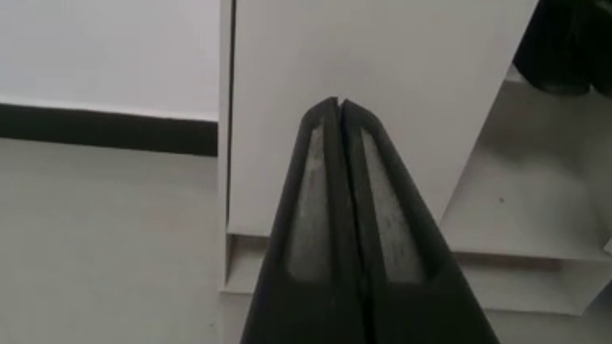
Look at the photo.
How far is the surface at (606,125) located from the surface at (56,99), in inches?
From the surface at (606,125) to the surface at (56,99) it is 35.0 in.

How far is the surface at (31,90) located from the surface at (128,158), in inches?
From the surface at (31,90) to the surface at (128,158) it is 7.7 in.

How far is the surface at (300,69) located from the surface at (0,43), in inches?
From the surface at (300,69) to the surface at (0,43) it is 22.9 in.

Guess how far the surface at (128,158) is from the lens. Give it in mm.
The surface at (128,158) has a depth from the camera of 962 mm.

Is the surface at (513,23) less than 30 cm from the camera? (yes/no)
no

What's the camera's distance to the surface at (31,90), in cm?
Looking through the camera, the surface at (31,90) is about 89.0 cm away.

